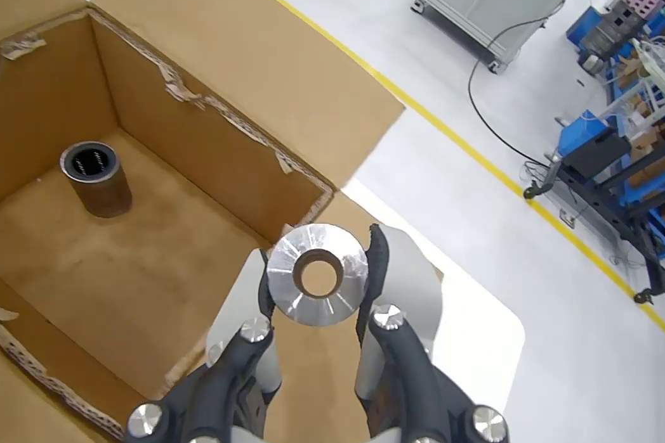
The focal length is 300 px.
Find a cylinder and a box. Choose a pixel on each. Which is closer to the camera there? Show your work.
Cylinder: pixel (92, 167), depth ≈ 31.1 cm
Box: pixel (236, 118), depth ≈ 26.9 cm
Compare the depths: 26.9 < 31.1
Closer: box
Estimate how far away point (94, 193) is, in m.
0.297
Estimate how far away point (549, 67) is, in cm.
308.9
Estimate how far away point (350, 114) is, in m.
0.283
